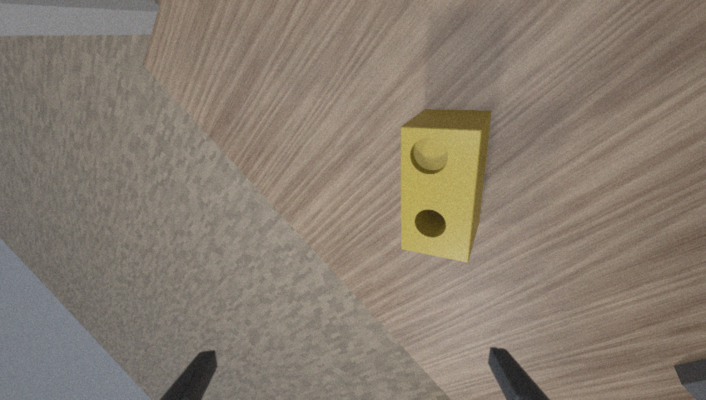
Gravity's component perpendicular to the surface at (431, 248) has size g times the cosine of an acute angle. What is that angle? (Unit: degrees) 0°
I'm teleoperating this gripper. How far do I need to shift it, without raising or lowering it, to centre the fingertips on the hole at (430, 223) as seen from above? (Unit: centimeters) 1.5 cm
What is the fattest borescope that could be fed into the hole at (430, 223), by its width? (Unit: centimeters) 2.0 cm
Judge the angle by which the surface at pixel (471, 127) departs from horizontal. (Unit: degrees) 88°
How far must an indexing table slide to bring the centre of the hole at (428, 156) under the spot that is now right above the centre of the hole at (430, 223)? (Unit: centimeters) 4.4 cm
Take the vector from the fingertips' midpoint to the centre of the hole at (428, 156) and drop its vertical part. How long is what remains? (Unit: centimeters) 3.0 cm
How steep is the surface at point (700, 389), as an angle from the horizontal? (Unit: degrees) 0°
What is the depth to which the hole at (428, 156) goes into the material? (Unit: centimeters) 0.7 cm
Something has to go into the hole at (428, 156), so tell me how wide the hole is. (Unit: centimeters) 2.2 cm
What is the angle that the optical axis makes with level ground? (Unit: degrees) 54°
